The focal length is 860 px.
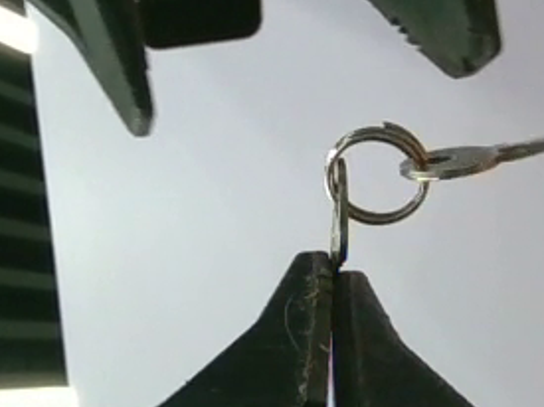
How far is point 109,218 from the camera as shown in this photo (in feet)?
3.09

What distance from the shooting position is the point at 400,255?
2.580 ft

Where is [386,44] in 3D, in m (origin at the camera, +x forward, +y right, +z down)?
(0.825, 0.113, -0.156)

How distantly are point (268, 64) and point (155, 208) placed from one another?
19.4 cm

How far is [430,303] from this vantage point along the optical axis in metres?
0.77

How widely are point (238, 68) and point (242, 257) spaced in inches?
7.86

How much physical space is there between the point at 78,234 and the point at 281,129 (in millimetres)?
264

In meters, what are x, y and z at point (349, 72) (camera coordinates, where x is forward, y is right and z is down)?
(0.839, 0.078, -0.130)

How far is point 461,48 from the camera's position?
5.52 inches

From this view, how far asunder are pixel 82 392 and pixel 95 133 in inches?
11.07

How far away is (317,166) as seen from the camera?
0.84 meters

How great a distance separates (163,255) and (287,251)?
0.472 ft

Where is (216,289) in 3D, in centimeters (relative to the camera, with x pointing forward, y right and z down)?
(86.8, -5.3, 8.6)

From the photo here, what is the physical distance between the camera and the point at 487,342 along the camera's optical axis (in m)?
0.74

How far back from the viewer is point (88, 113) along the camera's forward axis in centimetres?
98.0

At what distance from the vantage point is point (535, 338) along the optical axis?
0.72 meters

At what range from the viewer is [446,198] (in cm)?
77.5
